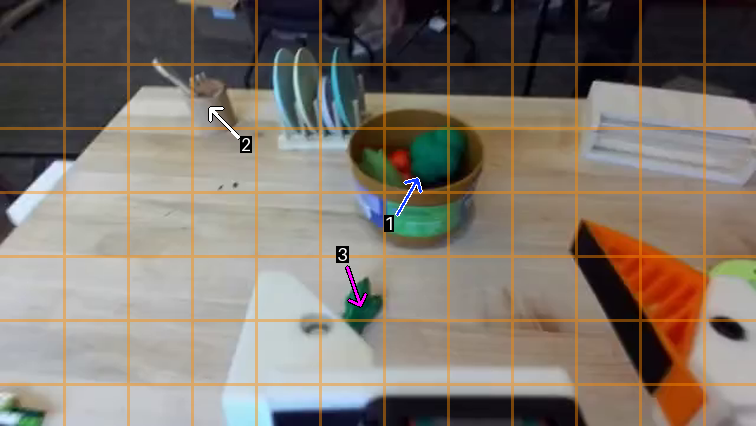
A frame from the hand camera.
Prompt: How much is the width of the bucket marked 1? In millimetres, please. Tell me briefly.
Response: Somewhere near 119 mm.

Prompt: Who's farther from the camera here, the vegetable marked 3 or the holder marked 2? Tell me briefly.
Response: The holder sits farther back.

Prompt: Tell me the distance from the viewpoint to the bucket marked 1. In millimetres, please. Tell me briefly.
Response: Maybe 462 mm.

